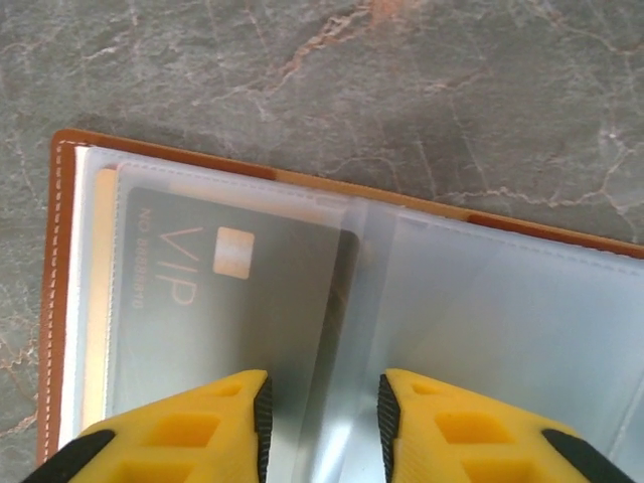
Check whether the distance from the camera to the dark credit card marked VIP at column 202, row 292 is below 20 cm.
yes
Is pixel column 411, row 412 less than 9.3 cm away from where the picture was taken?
yes
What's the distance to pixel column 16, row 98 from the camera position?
10.4 cm
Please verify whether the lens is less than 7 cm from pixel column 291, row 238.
no
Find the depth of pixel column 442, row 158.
8.6 cm
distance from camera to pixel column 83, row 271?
10.7 cm
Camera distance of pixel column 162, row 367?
10.3 cm
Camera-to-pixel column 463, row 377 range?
9.0 cm
